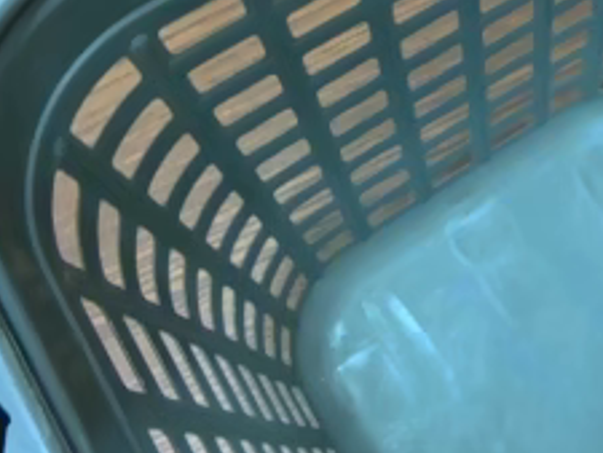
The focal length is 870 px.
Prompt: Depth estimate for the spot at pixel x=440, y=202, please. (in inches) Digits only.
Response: 16.9

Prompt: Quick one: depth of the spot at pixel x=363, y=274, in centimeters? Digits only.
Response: 42.6

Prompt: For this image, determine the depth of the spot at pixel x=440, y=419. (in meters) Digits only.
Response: 0.407

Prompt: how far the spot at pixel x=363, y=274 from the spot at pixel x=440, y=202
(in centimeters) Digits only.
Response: 5.2

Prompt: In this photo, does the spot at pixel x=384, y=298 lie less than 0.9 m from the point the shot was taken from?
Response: Yep

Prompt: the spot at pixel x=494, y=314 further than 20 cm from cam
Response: Yep

